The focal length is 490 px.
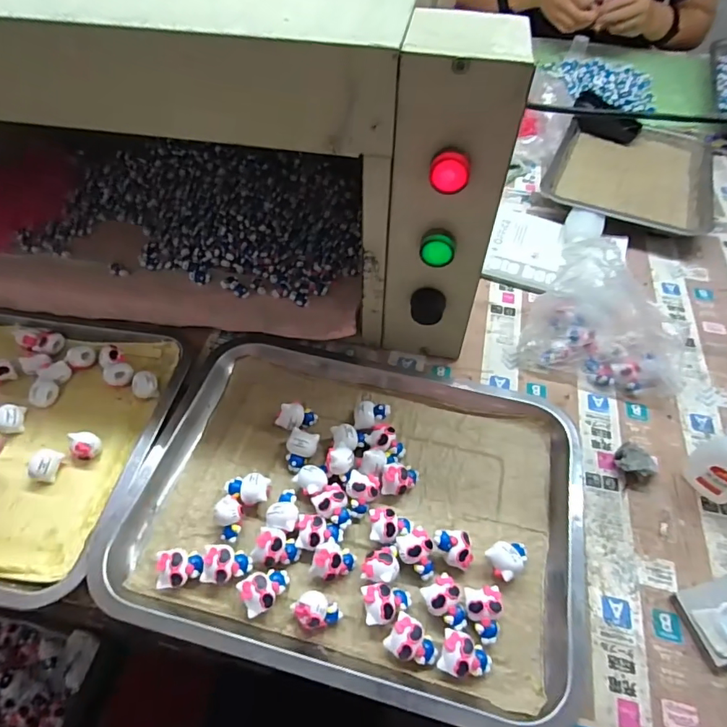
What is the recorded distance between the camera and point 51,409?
458 millimetres

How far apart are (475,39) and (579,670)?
41.6cm

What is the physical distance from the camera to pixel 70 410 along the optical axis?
0.459m

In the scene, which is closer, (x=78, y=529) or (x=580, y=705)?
(x=580, y=705)

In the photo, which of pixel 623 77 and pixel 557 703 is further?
pixel 623 77

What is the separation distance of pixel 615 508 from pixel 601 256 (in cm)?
22.8

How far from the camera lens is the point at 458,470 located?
43.0 cm

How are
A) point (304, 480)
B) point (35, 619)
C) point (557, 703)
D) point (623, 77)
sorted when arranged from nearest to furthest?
point (557, 703) → point (304, 480) → point (35, 619) → point (623, 77)

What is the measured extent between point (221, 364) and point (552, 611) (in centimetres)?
34.1

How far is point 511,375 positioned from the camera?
496 millimetres

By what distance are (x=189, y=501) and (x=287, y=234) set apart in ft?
1.069

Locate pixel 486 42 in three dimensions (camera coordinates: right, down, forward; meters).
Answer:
(0.077, -0.202, 0.306)

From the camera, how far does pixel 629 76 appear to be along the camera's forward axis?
83.9cm

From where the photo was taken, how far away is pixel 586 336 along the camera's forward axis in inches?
19.58

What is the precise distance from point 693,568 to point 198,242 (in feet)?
1.865

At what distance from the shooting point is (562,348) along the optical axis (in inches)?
19.09

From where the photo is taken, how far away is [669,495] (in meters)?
0.415

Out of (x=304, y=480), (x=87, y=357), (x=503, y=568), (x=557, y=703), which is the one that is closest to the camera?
(x=557, y=703)

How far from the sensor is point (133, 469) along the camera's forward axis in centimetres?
40.3

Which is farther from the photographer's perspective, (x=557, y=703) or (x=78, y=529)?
(x=78, y=529)

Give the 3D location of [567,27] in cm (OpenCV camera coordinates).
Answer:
(36.2, -59.6, 86.4)

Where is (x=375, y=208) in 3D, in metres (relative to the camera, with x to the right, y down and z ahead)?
(0.010, -0.122, 0.385)

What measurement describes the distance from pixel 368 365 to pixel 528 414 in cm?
16.5
